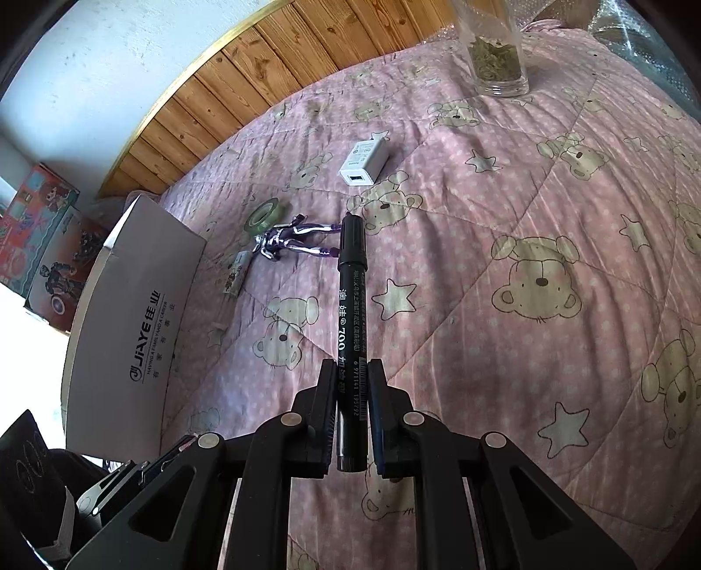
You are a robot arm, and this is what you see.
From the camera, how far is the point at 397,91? 27.9 centimeters
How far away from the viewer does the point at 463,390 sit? 12.3 centimeters
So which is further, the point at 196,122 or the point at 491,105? the point at 196,122
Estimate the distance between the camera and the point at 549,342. 10.9 centimeters
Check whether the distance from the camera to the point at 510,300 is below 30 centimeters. yes
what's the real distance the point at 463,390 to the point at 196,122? 75.7 centimeters
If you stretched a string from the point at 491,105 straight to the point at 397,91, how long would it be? 14.1 centimeters
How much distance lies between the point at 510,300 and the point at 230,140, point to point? 65.5 centimeters
